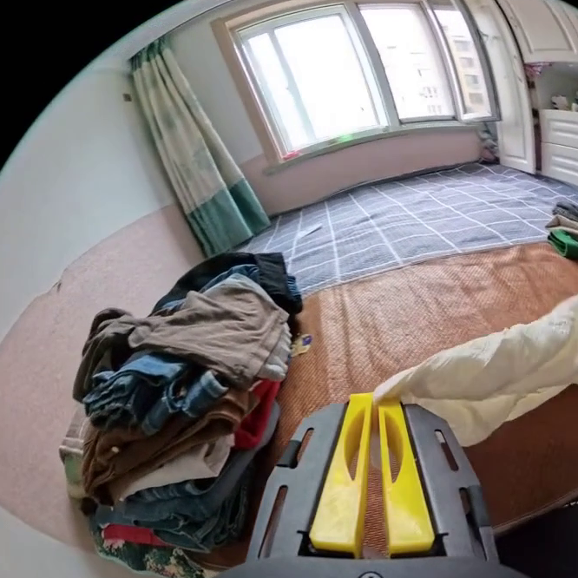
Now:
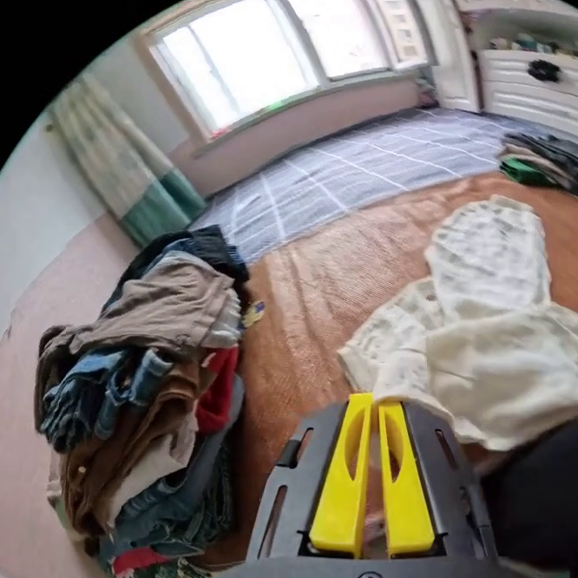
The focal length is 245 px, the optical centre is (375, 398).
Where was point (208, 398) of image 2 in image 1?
[248, 420]
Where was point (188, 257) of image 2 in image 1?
[251, 283]
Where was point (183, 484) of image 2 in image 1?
[209, 490]
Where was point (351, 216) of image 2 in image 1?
[404, 269]
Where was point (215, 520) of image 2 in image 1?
[226, 526]
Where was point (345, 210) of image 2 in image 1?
[399, 262]
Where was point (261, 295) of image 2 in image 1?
[310, 329]
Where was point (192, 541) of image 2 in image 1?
[201, 540]
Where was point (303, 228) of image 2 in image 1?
[358, 272]
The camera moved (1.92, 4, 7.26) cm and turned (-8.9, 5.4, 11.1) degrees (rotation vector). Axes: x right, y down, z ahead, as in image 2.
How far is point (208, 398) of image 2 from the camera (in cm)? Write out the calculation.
Same point in image 1: (248, 420)
Lens distortion: too large to triangulate
Depth ≈ 60.4 cm
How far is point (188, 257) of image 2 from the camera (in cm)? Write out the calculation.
Same point in image 1: (251, 283)
Lens distortion: too large to triangulate
Depth ≈ 59.7 cm
